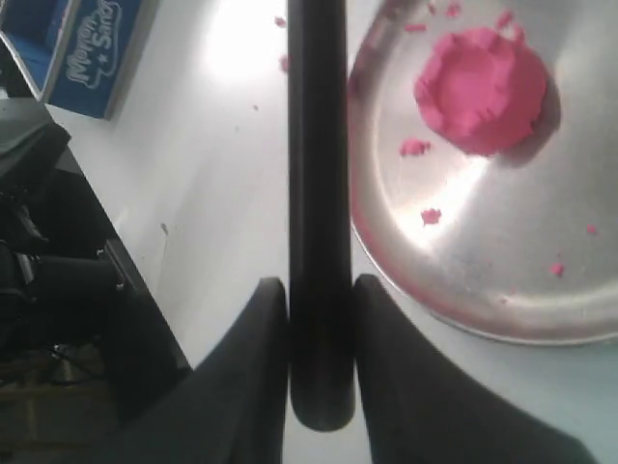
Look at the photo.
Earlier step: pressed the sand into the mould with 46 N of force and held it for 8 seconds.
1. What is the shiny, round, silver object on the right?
A metal plate or tray
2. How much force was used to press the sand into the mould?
46 N
3. Tell me the distance from the viewpoint to the steel plate at (464,257). Reply in plain English.
Depth: 29 centimetres.
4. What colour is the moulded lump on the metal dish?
Bright pink
5. how far the point at (318,146) from the steel plate at (464,257)
Reply in plain English.
They're about 21 centimetres apart.
6. I'd like the distance from the camera to the point at (318,146). Reply in plain English.
Its depth is about 11 centimetres.
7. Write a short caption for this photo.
A gripper holds a dark rod-like object above a pale table, beside a metal dish with a moulded lump and scattered crumbs.
